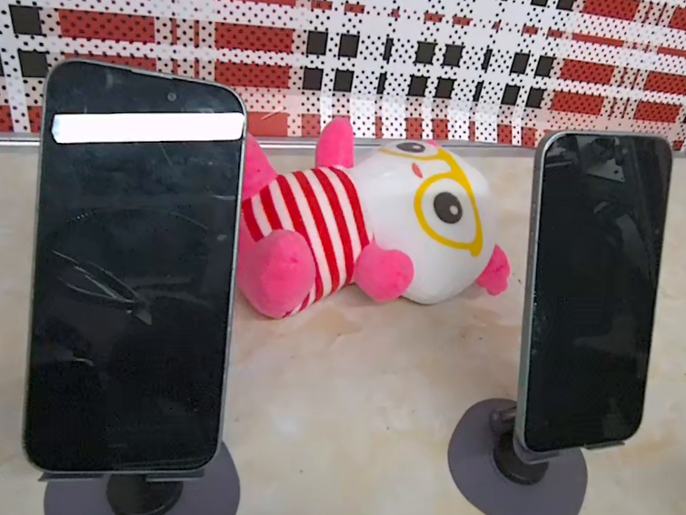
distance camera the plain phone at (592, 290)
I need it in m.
0.277 meters
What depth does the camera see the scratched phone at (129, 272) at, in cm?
25.4 centimeters
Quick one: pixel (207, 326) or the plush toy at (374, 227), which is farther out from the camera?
the plush toy at (374, 227)
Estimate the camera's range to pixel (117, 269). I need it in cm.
25.3 centimeters
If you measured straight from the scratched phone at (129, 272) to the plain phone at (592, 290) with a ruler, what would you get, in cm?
20.1 centimeters
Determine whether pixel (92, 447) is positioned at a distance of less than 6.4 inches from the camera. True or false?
false
